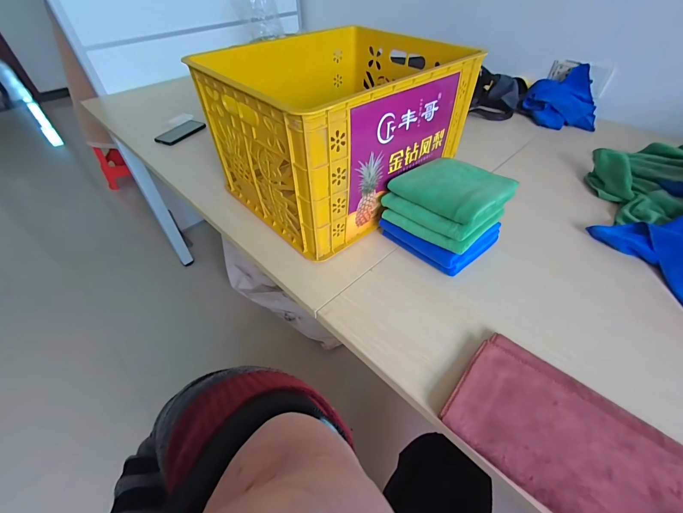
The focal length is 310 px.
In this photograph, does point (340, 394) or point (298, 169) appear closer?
point (298, 169)

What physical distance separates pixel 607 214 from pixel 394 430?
2.677ft

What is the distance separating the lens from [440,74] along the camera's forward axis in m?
0.550

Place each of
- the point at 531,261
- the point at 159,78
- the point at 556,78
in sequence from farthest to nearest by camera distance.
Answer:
the point at 159,78 → the point at 556,78 → the point at 531,261

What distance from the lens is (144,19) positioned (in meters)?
1.509

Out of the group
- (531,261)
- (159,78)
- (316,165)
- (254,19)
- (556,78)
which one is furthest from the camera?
(159,78)

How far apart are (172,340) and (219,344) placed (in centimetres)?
34.7

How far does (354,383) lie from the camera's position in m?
1.096

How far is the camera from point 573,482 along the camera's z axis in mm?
340

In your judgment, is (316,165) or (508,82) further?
(508,82)

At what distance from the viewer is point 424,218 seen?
541 mm

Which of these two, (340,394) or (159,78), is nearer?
(340,394)

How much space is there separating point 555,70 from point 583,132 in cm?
29.0

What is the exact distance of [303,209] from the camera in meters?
0.537

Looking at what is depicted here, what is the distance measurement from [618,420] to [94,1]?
6.895 ft

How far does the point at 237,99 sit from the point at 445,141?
43.6 centimetres

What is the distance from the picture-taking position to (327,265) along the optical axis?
608mm

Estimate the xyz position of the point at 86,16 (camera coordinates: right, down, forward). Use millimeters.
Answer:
(-1064, -1000, 1300)

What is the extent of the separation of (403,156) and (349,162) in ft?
0.472

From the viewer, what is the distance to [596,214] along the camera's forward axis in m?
0.707

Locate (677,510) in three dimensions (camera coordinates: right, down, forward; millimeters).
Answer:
(353, 266, 327)

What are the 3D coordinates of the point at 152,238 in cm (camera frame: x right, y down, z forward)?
(-107.3, -10.4, 177.3)

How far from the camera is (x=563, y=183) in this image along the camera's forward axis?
2.574ft
